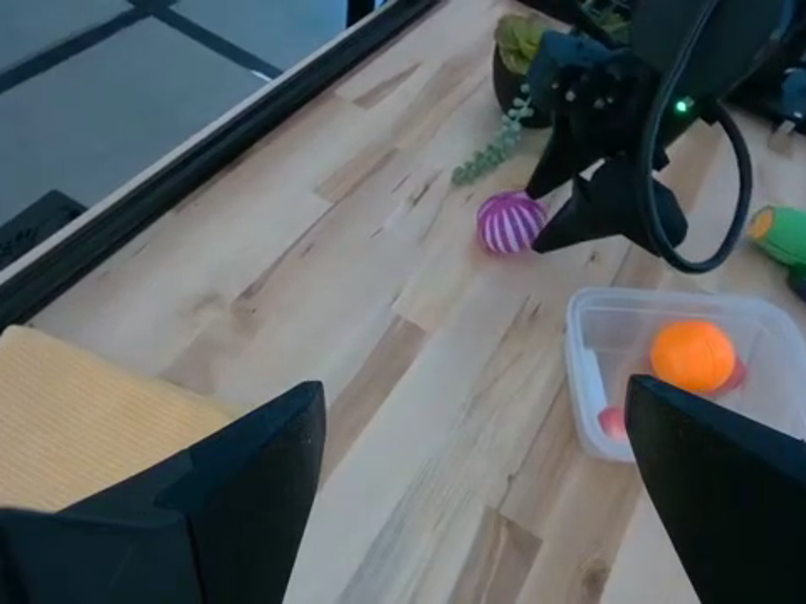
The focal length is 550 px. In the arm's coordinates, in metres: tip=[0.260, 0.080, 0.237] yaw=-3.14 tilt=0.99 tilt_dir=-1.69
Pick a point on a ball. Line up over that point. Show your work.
Ball: pixel (509, 212)
Where the gripper would land: (364, 593)
Error right in the image ≈ 0.091 m
Error up in the image ≈ 0.263 m
Image right, in the arm's axes = (cos(yaw), sin(yaw)) = (cos(-3.14), sin(-3.14)) = (-1.000, -0.002)
Image up, in the arm's axes = (-sin(yaw), cos(yaw)) = (0.002, -1.000)
Move = error right × image right + error up × image up = 0.091 × (-1.000, -0.002) + 0.263 × (0.002, -1.000) = (-0.090, -0.263) m
New position = tip + move = (0.260, 0.080) + (-0.090, -0.263) = (0.170, -0.183) m
Distance to move = √((-0.090)² + (-0.263)²) = 0.278 m
Lined up before the move (within 0.02 m)? 0.278 ≥ 0.02, so no
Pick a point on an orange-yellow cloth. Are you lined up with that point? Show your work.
Orange-yellow cloth: pixel (46, 425)
Where the gripper would land: (364, 593)
Error right in the image ≈ -0.183 m
Error up in the image ≈ 0.072 m
Image right, in the arm's axes = (cos(yaw), sin(yaw)) = (cos(-3.14), sin(-3.14)) = (-1.000, -0.002)
Image up, in the arm's axes = (-sin(yaw), cos(yaw)) = (0.002, -1.000)
Move = error right × image right + error up × image up = -0.183 × (-1.000, -0.002) + 0.072 × (0.002, -1.000) = (0.183, -0.072) m
New position = tip + move = (0.260, 0.080) + (0.183, -0.072) = (0.443, 0.008) m
Distance to move = √(0.183² + (-0.072)²) = 0.197 m
Lined up (within 0.02 m)? 0.197 ≥ 0.02, so no
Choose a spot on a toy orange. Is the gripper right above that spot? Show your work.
Toy orange: pixel (692, 353)
Where the gripper would land: (364, 593)
Error right in the image ≈ 0.209 m
Error up in the image ≈ 0.144 m
Image right, in the arm's axes = (cos(yaw), sin(yaw)) = (cos(-3.14), sin(-3.14)) = (-1.000, -0.002)
Image up, in the arm's axes = (-sin(yaw), cos(yaw)) = (0.002, -1.000)
Move = error right × image right + error up × image up = 0.209 × (-1.000, -0.002) + 0.144 × (0.002, -1.000) = (-0.209, -0.144) m
New position = tip + move = (0.260, 0.080) + (-0.209, -0.144) = (0.051, -0.064) m
Distance to move = √((-0.209)² + (-0.144)²) = 0.254 m
Lined up (within 0.02 m)? 0.254 ≥ 0.02, so no
